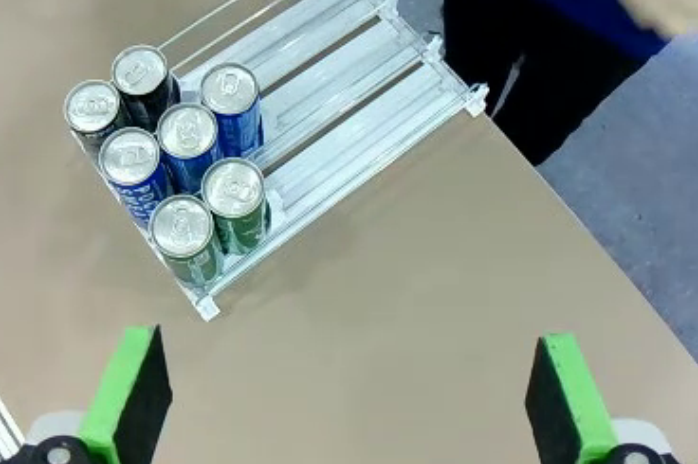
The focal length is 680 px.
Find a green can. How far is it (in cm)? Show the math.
Pixel: (234, 186)
Edges: (215, 214), (265, 194)
Apparent span = sqrt((265 - 215)^2 + (214 - 194)^2) = 54 px
Real span: about 4.3 cm
Depth = focal length * real span / apparent span = 680 * 4.3 / 54 = 54.1 cm
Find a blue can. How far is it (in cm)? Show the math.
Pixel: (188, 129)
Edges: (166, 156), (216, 140)
Apparent span = sqrt((216 - 166)^2 + (156 - 140)^2) = 52 px
Real span: about 4.4 cm
Depth = focal length * real span / apparent span = 680 * 4.4 / 52 = 57.5 cm
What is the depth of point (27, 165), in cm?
68.6
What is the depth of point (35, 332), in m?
0.62
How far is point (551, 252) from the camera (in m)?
0.69
